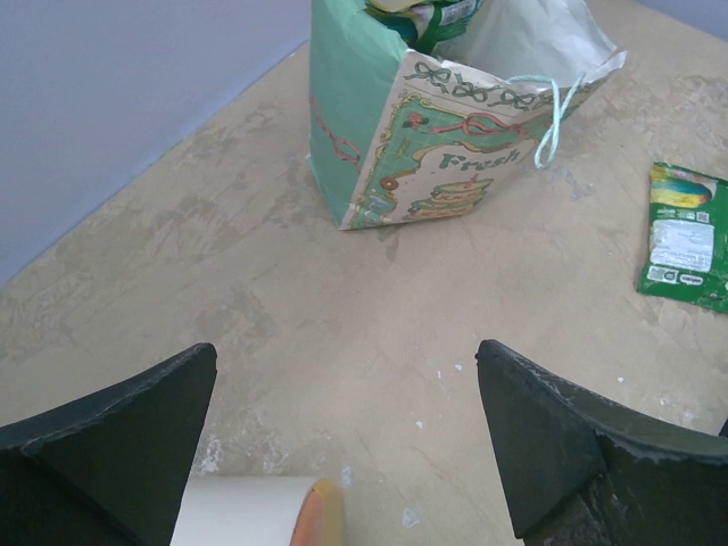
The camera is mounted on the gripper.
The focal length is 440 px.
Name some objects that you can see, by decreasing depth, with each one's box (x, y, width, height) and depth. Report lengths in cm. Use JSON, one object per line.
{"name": "green snack packet", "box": [637, 163, 91, 150], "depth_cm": 47.3}
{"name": "green snack packet", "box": [366, 0, 116, 55], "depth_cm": 39.9}
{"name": "green paper gift bag", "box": [309, 0, 317, 230], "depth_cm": 37.3}
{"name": "white cylindrical object", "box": [171, 477, 153, 69], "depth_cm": 23.4}

